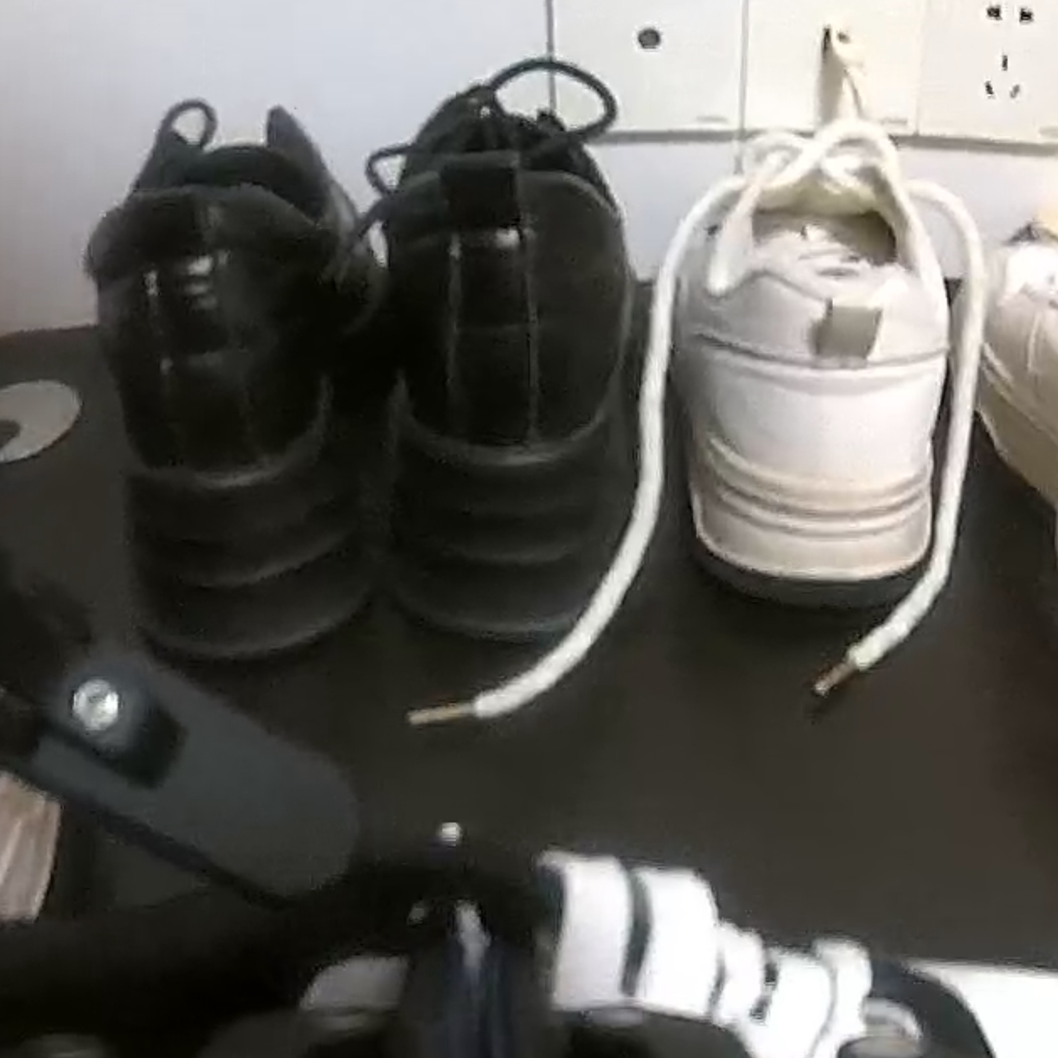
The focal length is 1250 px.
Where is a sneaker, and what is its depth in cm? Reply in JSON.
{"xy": [236, 273], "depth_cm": 33.1}
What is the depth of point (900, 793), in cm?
33.2
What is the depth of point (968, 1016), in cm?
19.2
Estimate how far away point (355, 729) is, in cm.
36.1
